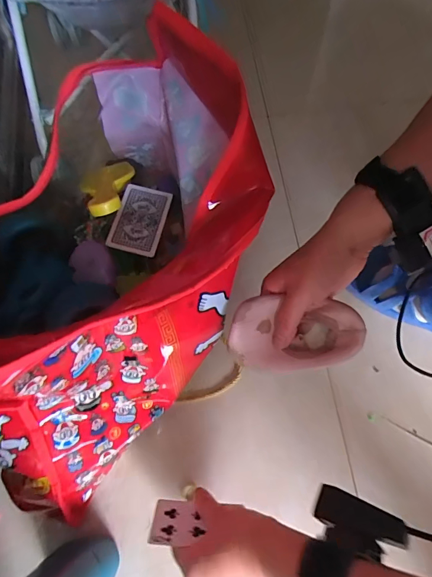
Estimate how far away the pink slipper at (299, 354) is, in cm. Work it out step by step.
Edge pixels: (229, 329), (365, 340)
True size across the line of sight ~ 13.9 cm
Size in pixels = sqrt((365 - 229)**2 + (340 - 329)**2) = 136 px
Focal length ~ 380 px
Distance = focal length * true size / size in pixels = 380 * 13.9 / 136 = 38.8 cm
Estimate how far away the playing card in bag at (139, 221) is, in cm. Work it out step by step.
Edge pixels: (149, 188), (129, 252)
True size across the line of sight ~ 7.9 cm
Size in pixels = sqrt((149 - 129)**2 + (252 - 188)**2) = 67 px
Distance = focal length * true size / size in pixels = 380 * 7.9 / 67 = 44.8 cm
